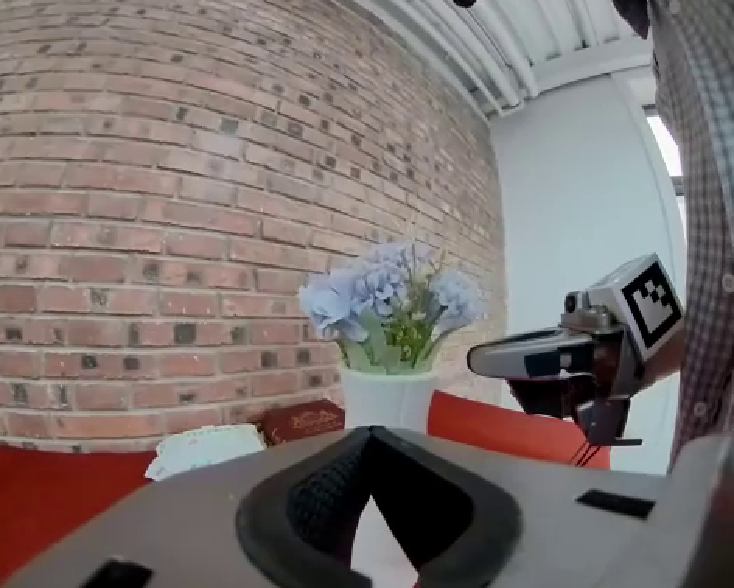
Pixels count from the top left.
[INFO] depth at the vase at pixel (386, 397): 142mm.
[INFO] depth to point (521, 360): 164mm.
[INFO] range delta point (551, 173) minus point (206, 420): 882mm.
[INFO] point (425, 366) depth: 151mm.
